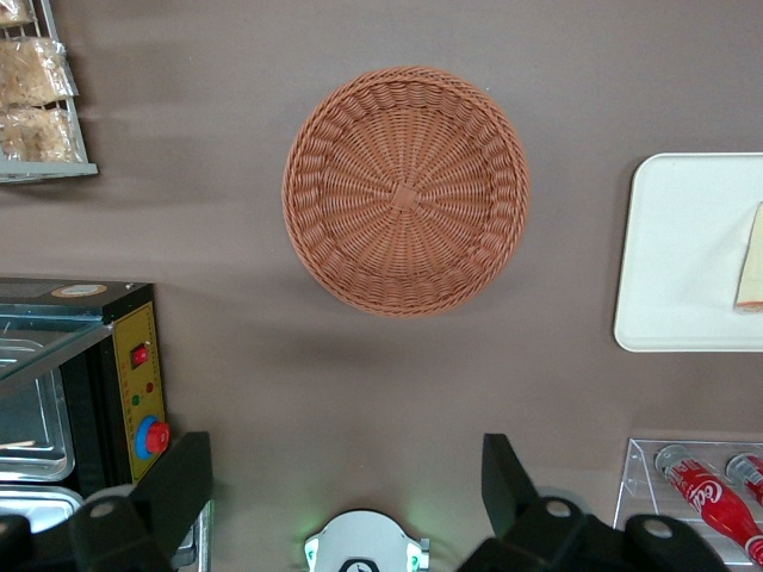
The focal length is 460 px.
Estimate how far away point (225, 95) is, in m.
0.575
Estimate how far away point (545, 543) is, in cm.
9.2
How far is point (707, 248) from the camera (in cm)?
60.7
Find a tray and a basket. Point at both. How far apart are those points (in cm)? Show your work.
Tray: at (695, 201), depth ≈ 59.1 cm
Basket: at (407, 179), depth ≈ 58.4 cm
Difference across the image ≈ 37.3 cm
Depth difference = 59.1 − 58.4 = 0.7 cm
Distance = √(difference across the image² + depth difference²) = √(37.3² + 0.7²) = 37.3 cm
